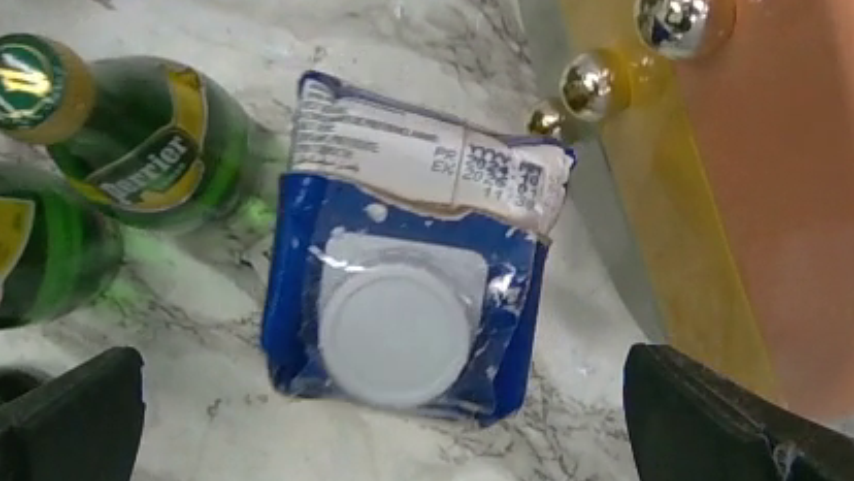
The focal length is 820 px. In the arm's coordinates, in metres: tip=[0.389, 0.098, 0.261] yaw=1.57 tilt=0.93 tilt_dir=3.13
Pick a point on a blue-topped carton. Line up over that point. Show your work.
Blue-topped carton: pixel (407, 296)
Spot straight below the gripper: (384, 355)
Error right in the picture ≈ 0.005 m
Error up in the picture ≈ 0.011 m
Picture right, in the arm's axes = (cos(yaw), sin(yaw)) = (cos(1.57), sin(1.57)) = (0.001, 1.000)
Picture up, in the arm's axes = (-sin(yaw), cos(yaw)) = (-1.000, 0.001)
Move = error right × picture right + error up × picture up = 0.005 × (0.001, 1.000) + 0.011 × (-1.000, 0.001) = (-0.011, 0.005) m
Goal = tip + move = (0.389, 0.098) + (-0.011, 0.005) = (0.378, 0.103) m
Length of the move = √((-0.011)² + 0.005²) = 0.012 m
Lined up already (within 0.02 m)? 0.012 < 0.02, so yes
